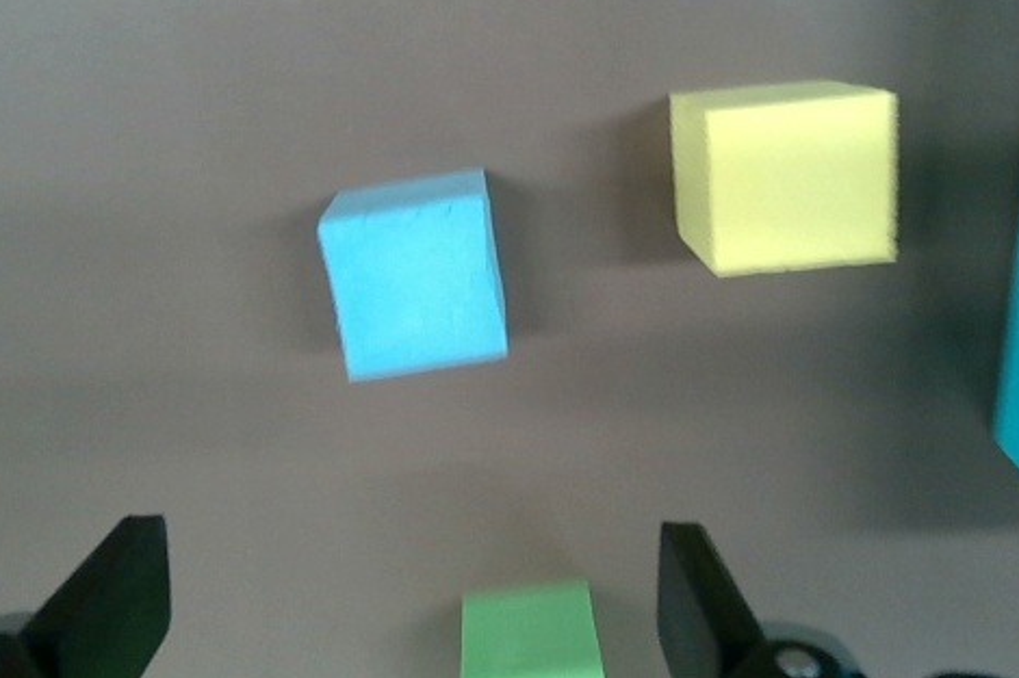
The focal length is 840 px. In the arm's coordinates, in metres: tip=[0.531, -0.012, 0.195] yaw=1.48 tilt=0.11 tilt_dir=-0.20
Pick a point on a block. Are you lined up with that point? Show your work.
Block: at (410, 254)
Going straight down, the gripper lands at: (446, 309)
Error right in the picture ≈ -0.012 m
Error up in the picture ≈ 0.021 m
Picture right, in the arm's axes = (cos(yaw), sin(yaw)) = (cos(1.48), sin(1.48)) = (0.091, 0.996)
Picture up, in the arm's axes = (-sin(yaw), cos(yaw)) = (-0.996, 0.091)
Move = error right × picture right + error up × picture up = -0.012 × (0.091, 0.996) + 0.021 × (-0.996, 0.091) = (-0.022, -0.010) m
Goal = tip + move = (0.531, -0.012) + (-0.022, -0.010) = (0.509, -0.022) m
Distance to move = √((-0.022)² + (-0.010)²) = 0.024 m
Lined up (within 0.02 m)? 0.024 ≥ 0.02, so no
